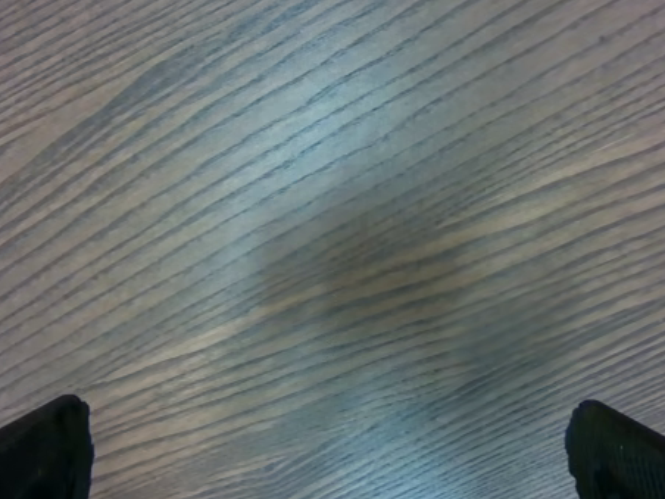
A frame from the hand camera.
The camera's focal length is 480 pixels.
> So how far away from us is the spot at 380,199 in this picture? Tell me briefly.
The spot at 380,199 has a depth from the camera of 8.5 in.
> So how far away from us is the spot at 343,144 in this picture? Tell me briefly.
The spot at 343,144 has a depth from the camera of 8.4 in.
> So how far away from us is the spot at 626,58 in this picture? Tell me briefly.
The spot at 626,58 has a depth from the camera of 7.9 in.
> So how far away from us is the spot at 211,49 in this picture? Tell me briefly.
The spot at 211,49 has a depth from the camera of 8.3 in.
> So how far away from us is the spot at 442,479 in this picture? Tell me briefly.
The spot at 442,479 has a depth from the camera of 9.0 in.
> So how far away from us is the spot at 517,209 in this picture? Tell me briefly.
The spot at 517,209 has a depth from the camera of 8.3 in.
